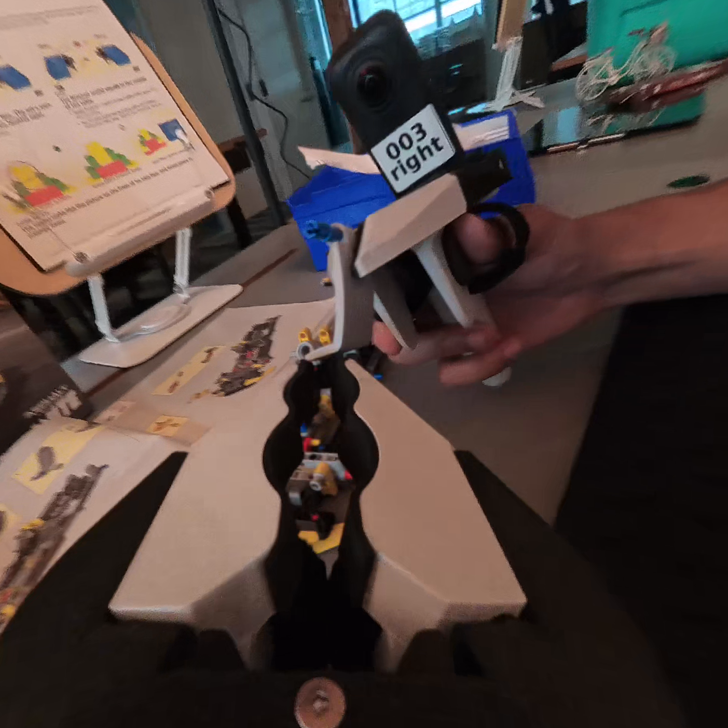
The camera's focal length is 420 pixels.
the curved grey lego panel at (345, 294) distance from viewpoint:
14.1cm.
the surface at (328, 407) z-depth:
30.0cm.
depth of the surface at (368, 88):
24.3cm.
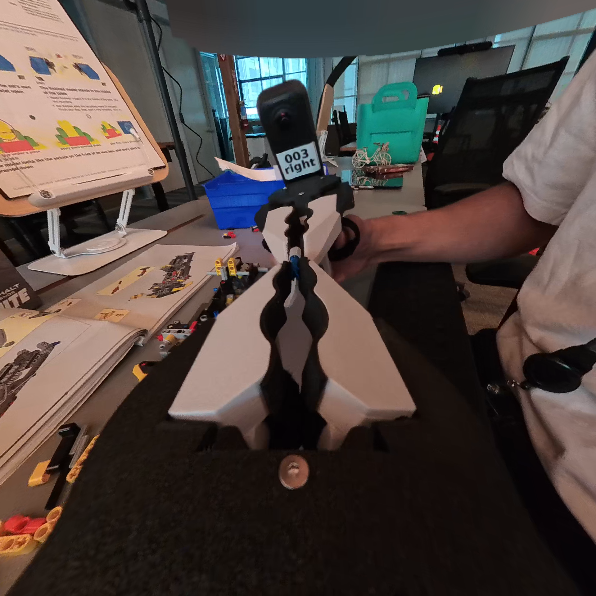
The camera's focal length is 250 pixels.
the surface at (291, 205) distance from viewpoint:
23.7cm.
the open instruction booklet at (113, 306) z-depth:
34.5cm.
depth of the surface at (73, 212):
204.5cm.
